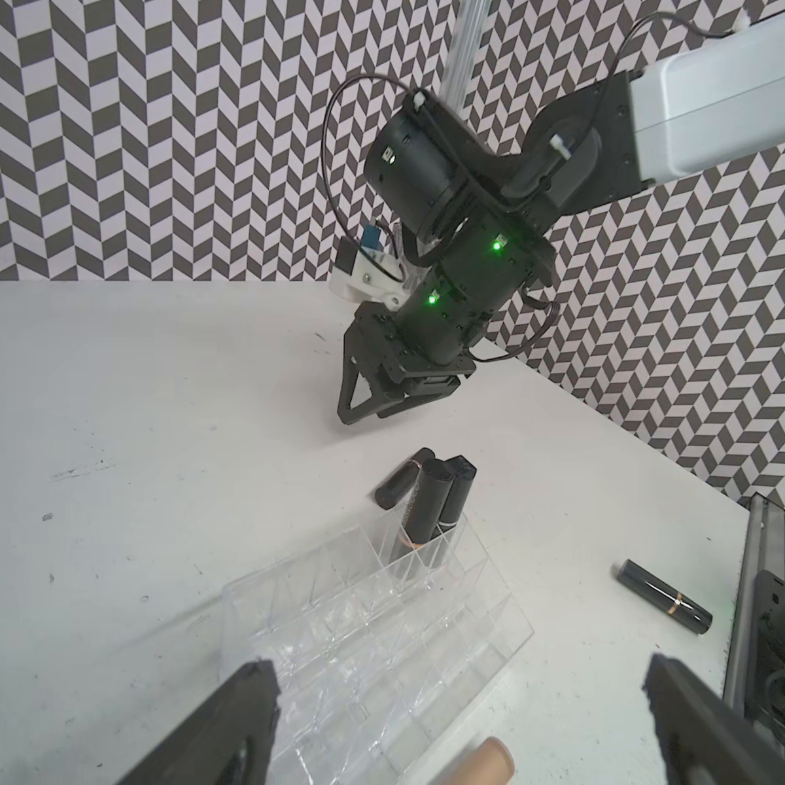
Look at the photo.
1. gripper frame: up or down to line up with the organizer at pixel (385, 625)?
down
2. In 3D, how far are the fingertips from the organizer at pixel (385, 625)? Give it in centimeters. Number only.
20.6
